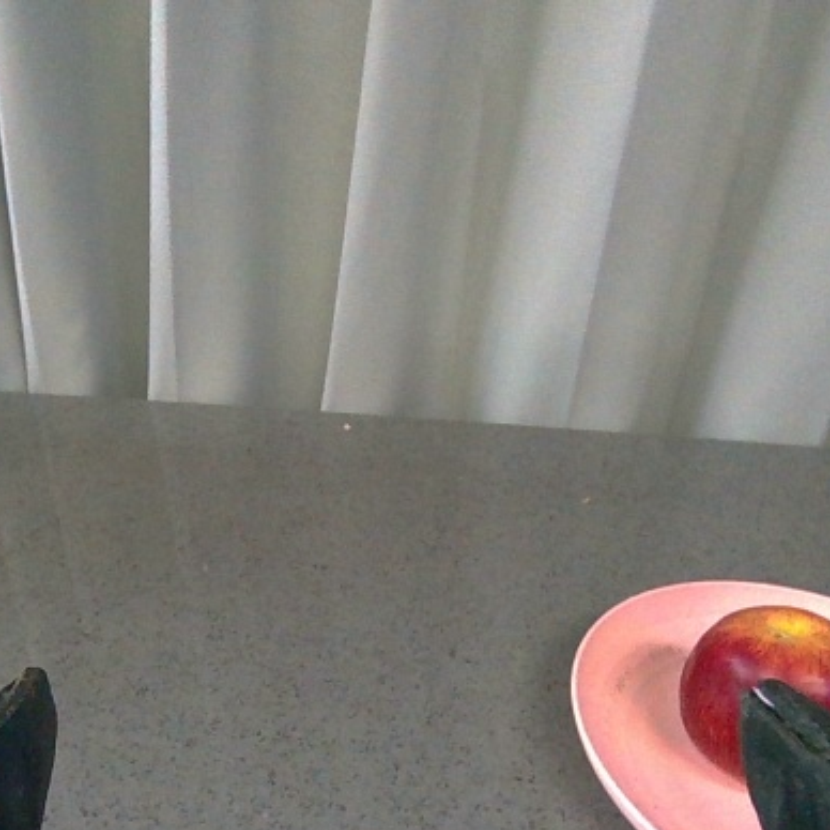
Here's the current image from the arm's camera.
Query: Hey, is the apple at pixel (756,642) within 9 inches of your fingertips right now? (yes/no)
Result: no
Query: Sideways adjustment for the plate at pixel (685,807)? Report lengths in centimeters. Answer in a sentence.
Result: The sideways correction needed to align the end effector with the plate at pixel (685,807) is 15.8 centimeters right.
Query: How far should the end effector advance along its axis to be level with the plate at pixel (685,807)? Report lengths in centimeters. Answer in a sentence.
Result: Projected onto the approach axis, the distance from the fingertips to the plate at pixel (685,807) comes to 18.7 centimeters.
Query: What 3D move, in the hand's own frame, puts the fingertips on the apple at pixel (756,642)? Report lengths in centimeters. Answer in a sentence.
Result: Using the gripper's own axes, the move from the fingertips to the apple at pixel (756,642) is 18.7 centimeters right, 16.1 centimeters down and 21.9 centimeters forward.
